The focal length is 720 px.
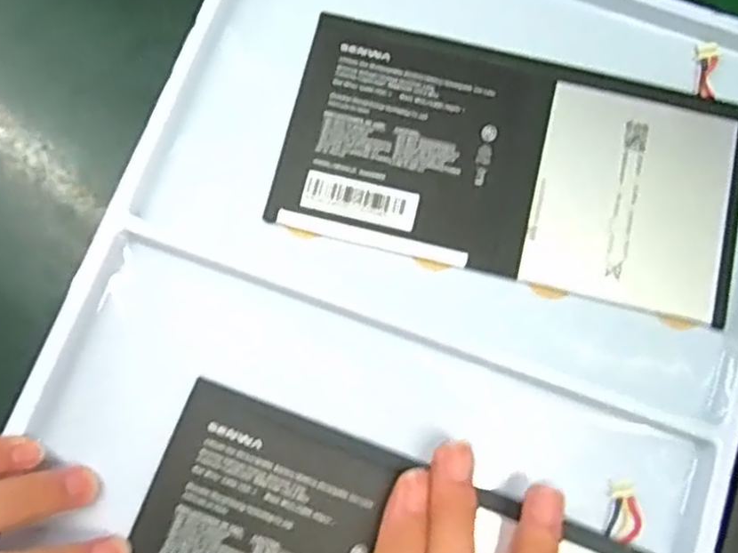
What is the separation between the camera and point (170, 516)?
0.790 feet

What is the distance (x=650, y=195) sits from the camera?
0.28 metres

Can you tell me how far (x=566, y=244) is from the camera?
27.1 cm

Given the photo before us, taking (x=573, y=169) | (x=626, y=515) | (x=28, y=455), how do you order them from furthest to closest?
(x=573, y=169)
(x=626, y=515)
(x=28, y=455)

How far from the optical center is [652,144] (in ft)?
0.92

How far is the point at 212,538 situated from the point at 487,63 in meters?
0.20

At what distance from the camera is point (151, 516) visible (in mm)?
240

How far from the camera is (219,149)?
0.28 metres

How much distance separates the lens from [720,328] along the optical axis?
0.27 m

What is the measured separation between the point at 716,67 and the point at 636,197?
0.218ft

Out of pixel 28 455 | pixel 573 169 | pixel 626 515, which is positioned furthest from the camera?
pixel 573 169

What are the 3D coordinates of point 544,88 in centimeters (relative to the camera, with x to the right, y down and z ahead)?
(6.9, -7.4, 28.5)

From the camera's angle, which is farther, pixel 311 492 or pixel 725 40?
pixel 725 40

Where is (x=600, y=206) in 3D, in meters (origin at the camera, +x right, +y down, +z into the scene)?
(0.087, -0.026, 0.274)

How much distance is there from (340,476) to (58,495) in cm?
9.4

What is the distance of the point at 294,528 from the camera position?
0.796 ft

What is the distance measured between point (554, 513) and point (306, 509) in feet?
0.27

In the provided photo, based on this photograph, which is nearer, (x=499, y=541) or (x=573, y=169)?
(x=499, y=541)

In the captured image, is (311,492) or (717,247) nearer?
(311,492)

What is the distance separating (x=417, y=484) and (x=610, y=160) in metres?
0.14

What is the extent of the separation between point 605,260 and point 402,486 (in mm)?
113

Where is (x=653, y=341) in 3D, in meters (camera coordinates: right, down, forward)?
(0.103, 0.024, 0.264)

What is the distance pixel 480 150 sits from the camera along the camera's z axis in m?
0.28
